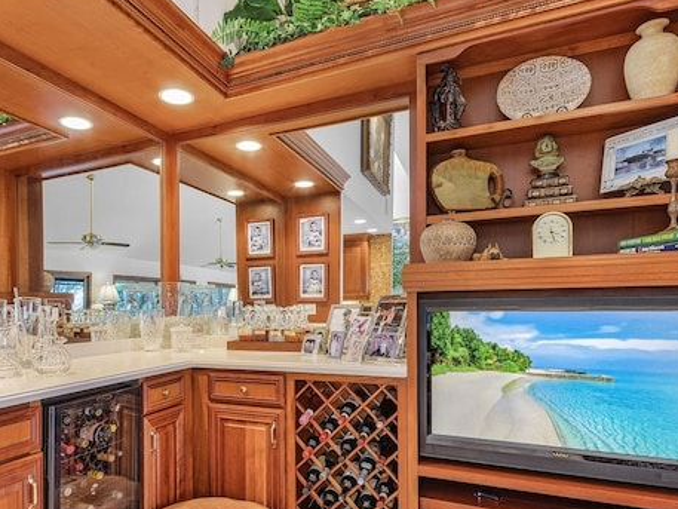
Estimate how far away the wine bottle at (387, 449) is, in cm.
216.2
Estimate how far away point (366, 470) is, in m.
2.146
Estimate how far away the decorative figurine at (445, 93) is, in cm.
210.4
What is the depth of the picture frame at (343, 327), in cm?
250.3
